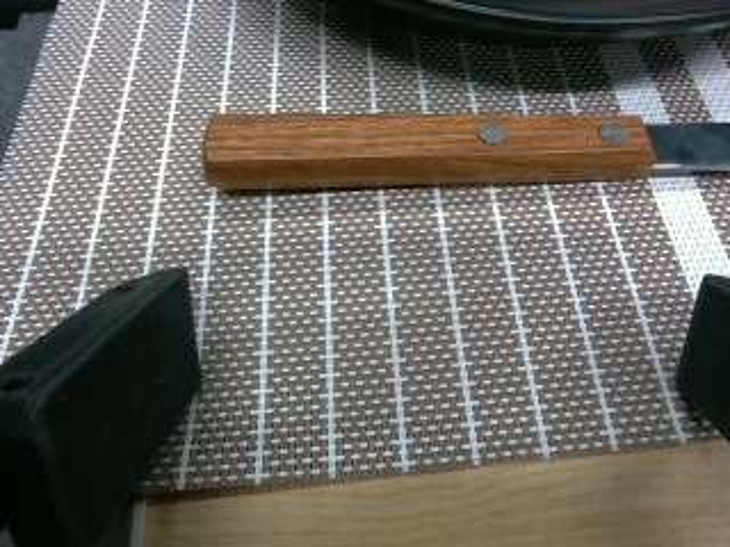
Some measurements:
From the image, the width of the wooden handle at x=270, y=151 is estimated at 0.015 metres.
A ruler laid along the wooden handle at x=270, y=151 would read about 0.098 metres.
